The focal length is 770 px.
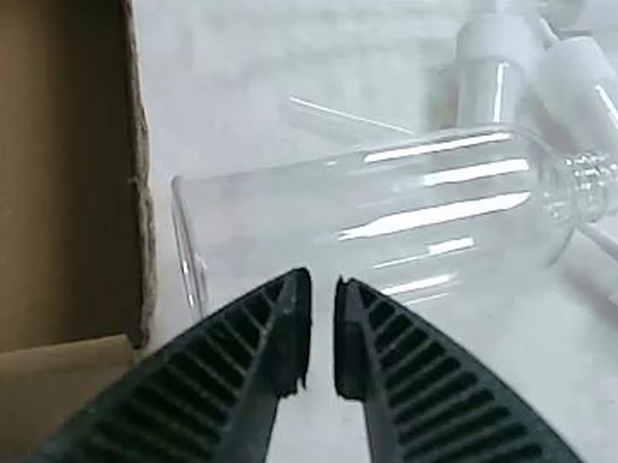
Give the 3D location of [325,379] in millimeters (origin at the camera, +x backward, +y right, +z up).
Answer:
(-194, 4, -37)

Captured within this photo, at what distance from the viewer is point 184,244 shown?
20.5cm

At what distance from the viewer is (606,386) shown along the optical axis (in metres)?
0.199

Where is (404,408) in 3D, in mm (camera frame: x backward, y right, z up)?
(-101, 12, -23)

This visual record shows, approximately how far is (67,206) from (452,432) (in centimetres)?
14.3

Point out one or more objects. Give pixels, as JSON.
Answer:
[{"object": "matt brown cardboard box", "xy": [122, 35]}]

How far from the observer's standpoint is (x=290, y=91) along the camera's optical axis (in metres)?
0.233

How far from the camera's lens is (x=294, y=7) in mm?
249

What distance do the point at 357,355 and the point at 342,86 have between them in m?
0.130

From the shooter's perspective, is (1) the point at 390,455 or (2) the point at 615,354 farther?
(2) the point at 615,354

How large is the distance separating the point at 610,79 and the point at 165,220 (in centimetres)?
14.0

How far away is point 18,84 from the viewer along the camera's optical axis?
0.736 feet

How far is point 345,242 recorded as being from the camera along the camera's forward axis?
0.211m

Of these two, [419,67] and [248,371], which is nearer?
[248,371]

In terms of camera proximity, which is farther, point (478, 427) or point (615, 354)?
point (615, 354)

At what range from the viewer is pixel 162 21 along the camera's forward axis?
0.241 m

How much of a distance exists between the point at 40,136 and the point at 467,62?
12.8cm

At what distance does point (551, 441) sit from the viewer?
0.302ft
